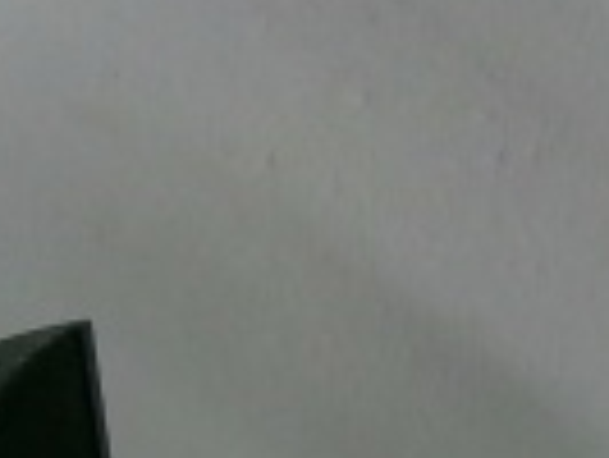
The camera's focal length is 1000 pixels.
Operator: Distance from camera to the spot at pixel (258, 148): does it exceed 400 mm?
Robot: No
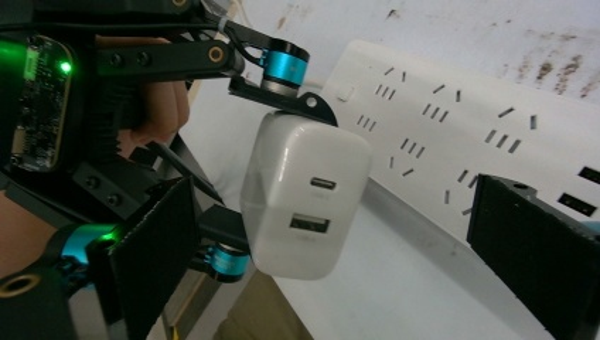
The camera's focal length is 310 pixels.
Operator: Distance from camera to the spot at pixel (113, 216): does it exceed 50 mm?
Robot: Yes
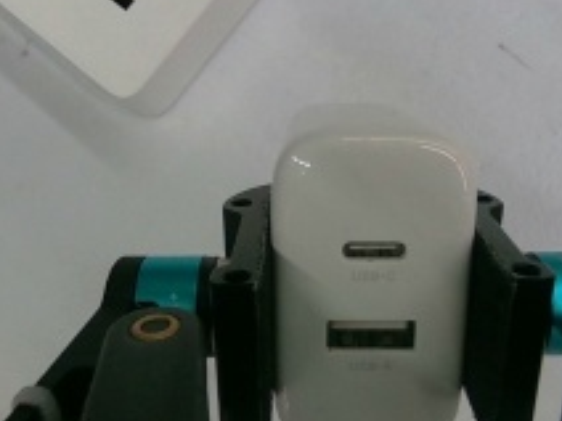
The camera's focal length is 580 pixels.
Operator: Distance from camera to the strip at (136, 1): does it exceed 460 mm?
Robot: No
